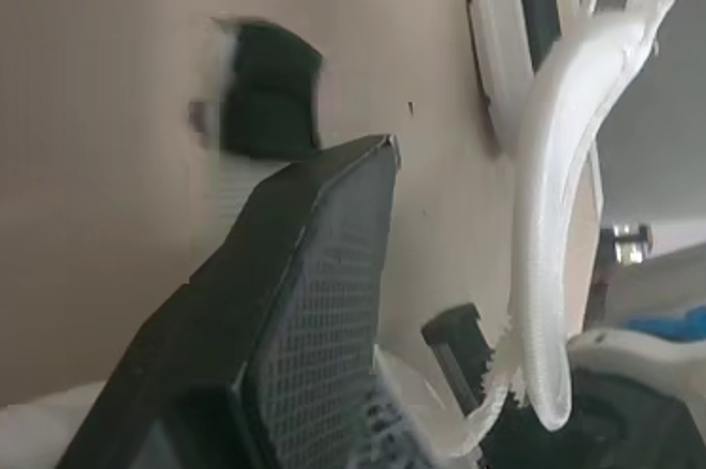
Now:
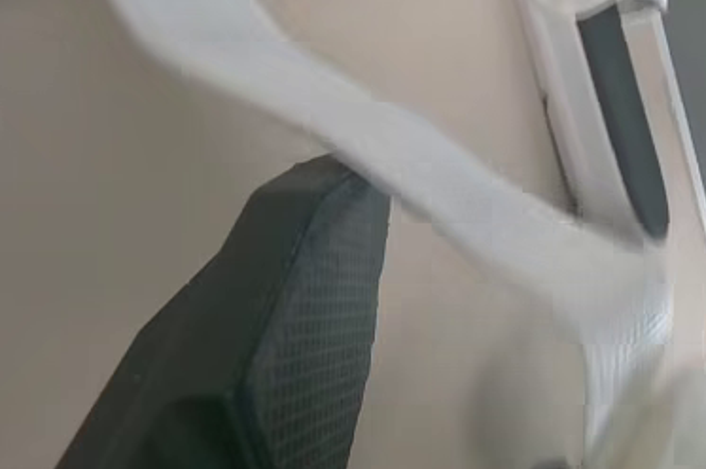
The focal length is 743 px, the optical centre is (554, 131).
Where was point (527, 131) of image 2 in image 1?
[449, 19]
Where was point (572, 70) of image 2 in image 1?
out of view
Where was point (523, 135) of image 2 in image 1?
[445, 21]
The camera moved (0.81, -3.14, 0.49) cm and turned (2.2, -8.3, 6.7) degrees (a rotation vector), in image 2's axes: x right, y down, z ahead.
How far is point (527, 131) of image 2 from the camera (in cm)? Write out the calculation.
Match in image 1: (449, 19)
Lens distortion: small
With the camera's turn undone = (449, 19) rotated by (-2.2, 8.3, -6.7) degrees = (547, 56)
Disparity in y = 56 - 131 = -75 px
Pixels from centre = 56 - 131 = -75 px
Depth = (focal length * move down - pixels from centre * move ahead) / disparity = (743 * (-3.14) - (-75) * 0.49) / (-75) = (-2333.02 - (-36.75)) / (-75) = -2296.27 / (-75) = 30.6 cm
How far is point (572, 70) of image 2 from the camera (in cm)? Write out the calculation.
Match in image 1: out of view, so can't triangulate
Estimated depth ~ 32.0 cm
